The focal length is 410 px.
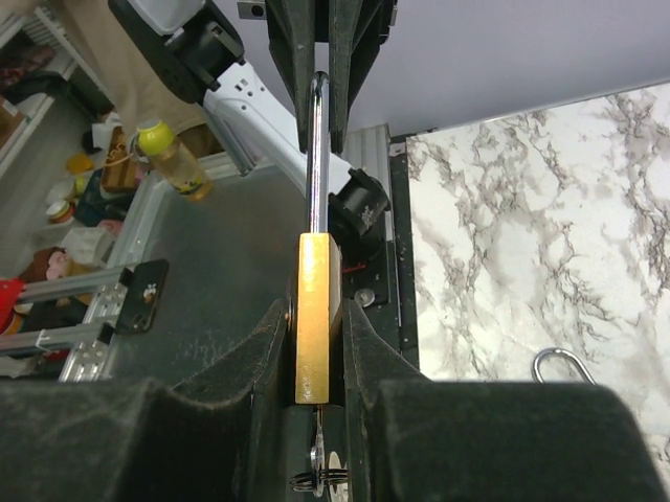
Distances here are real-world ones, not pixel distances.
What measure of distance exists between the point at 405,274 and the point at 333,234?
0.412ft

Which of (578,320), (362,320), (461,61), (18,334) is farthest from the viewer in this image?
(18,334)

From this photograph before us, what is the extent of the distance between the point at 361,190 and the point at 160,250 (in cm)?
47.5

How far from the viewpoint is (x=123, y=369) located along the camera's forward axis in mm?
667

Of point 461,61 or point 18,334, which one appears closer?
point 461,61

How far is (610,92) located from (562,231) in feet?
0.995

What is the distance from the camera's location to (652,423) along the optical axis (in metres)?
0.411

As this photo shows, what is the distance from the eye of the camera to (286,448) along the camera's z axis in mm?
95

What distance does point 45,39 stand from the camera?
217.6 cm

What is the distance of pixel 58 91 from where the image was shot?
209.1 centimetres

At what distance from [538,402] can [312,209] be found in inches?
4.27

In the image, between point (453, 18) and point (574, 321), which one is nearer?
point (574, 321)

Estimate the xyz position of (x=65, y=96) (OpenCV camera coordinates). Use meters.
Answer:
(-1.574, -0.905, 2.347)

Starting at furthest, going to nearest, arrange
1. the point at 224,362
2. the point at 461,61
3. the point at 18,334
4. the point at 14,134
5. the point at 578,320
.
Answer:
the point at 14,134
the point at 18,334
the point at 461,61
the point at 578,320
the point at 224,362

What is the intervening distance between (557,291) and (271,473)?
0.527m

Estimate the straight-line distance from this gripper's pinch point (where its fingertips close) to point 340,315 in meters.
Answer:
0.032

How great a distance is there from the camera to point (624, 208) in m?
0.550

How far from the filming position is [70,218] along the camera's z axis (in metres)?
2.116

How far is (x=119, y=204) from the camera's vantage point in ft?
6.564

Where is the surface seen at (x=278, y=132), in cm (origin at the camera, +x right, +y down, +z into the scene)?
(-7.1, -14.5, 49.3)

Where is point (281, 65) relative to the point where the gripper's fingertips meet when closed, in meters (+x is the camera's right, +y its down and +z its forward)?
(-0.021, -0.110, 0.048)

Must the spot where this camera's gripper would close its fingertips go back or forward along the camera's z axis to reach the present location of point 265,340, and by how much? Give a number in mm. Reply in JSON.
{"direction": "back", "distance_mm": 48}

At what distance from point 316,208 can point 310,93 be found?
0.052m

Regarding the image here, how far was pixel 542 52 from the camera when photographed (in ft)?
2.181

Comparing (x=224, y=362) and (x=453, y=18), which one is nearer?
(x=224, y=362)

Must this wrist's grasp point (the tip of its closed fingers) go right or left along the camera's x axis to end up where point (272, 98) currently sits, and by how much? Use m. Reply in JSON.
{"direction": "left", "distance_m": 0.072}

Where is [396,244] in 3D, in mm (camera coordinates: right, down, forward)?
(91, -14, 639)
